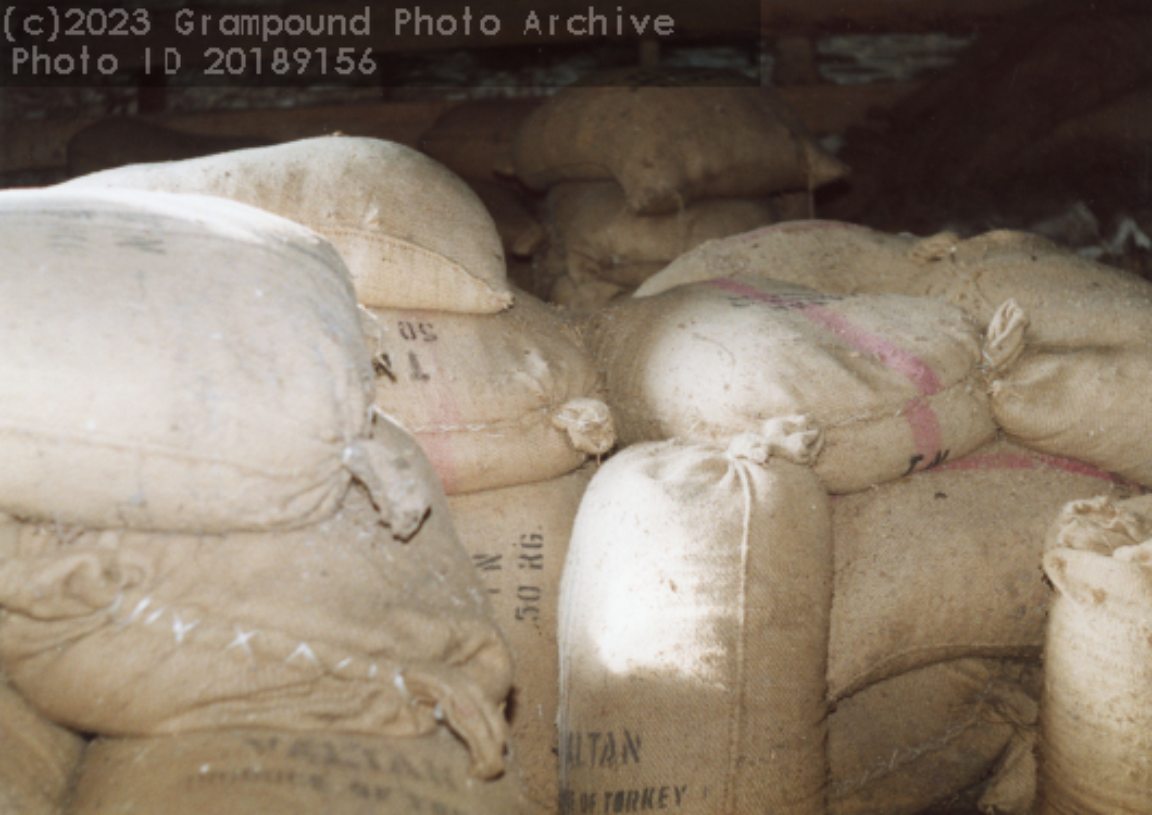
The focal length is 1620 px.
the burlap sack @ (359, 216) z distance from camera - 7 feet
